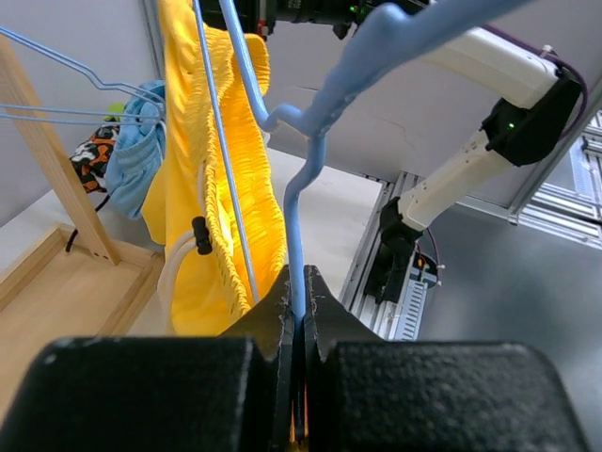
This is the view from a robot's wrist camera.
Could you figure out which of the spot at pixel (28, 203) and the spot at pixel (445, 404) is farther away?
Answer:
the spot at pixel (28, 203)
Depth of the spot at pixel (99, 74) from the viewer (cm)? Round it. Spell it out.
Answer:
eighty-seven centimetres
What's the distance from my viewpoint to the spot at pixel (23, 252) (cm)? Round it. Spell it out.
Answer:
sixty-seven centimetres
Depth estimate for the spot at pixel (20, 267), please. (Unit: cm) Round it. Spell it out.
Answer:
sixty-five centimetres
